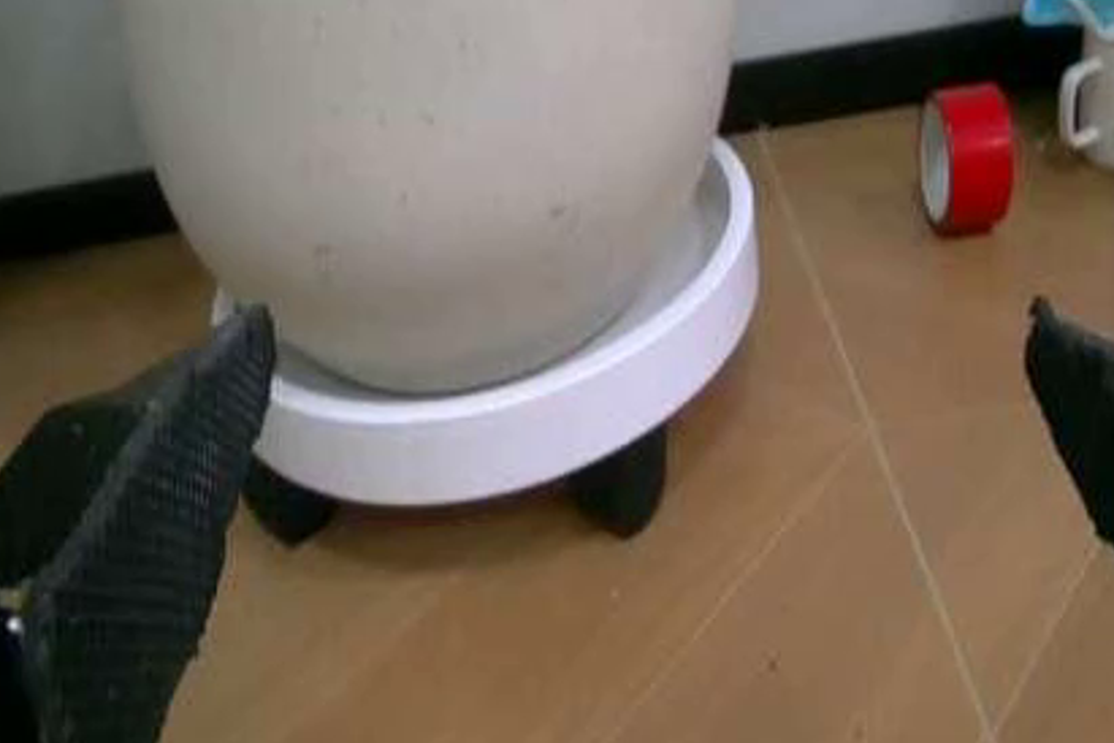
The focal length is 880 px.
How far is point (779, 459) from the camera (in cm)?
58.8
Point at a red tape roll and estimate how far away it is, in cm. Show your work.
Pixel: (963, 126)
Opposite edges: (920, 159), (1012, 159)
Apparent span = 1012 - 920 = 92 px
Actual span ≈ 7.4 cm
Depth = focal length × actual span / apparent span = 880 × 7.4 / 92 = 70.8 cm
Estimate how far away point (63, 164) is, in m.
1.024
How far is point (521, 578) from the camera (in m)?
0.549
